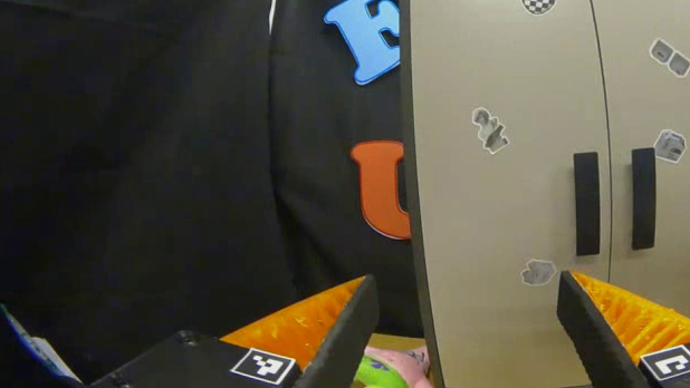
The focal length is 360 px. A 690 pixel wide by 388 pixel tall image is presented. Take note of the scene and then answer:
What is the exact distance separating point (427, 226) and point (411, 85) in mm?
211

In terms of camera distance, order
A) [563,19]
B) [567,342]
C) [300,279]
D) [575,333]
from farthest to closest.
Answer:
[300,279] → [567,342] → [563,19] → [575,333]

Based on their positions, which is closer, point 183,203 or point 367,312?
point 367,312

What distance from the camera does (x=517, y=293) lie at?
1.415 feet

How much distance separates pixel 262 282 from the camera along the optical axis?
98.3 centimetres

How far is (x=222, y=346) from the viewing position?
99 millimetres

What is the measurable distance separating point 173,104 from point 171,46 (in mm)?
154

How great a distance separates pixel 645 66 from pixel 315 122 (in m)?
0.856

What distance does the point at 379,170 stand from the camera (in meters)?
0.970

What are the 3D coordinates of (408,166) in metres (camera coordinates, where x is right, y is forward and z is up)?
(0.081, 0.454, 0.040)

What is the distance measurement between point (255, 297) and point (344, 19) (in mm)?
930

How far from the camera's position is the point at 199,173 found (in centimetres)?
84.1

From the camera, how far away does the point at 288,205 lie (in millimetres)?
1102

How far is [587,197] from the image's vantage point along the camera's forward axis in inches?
13.77

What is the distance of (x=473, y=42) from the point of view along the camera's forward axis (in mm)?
385

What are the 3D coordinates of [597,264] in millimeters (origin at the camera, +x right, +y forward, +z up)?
(314, 376, -124)

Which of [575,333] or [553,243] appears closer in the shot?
[575,333]

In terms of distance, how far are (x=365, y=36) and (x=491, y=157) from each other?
0.702m

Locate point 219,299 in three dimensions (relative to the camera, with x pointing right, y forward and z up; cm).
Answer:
(-34.8, 86.8, -31.7)

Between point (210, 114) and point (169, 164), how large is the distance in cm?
18.3

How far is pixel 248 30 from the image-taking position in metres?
0.898

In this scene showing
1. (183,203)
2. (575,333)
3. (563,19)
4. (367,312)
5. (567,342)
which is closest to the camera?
(575,333)
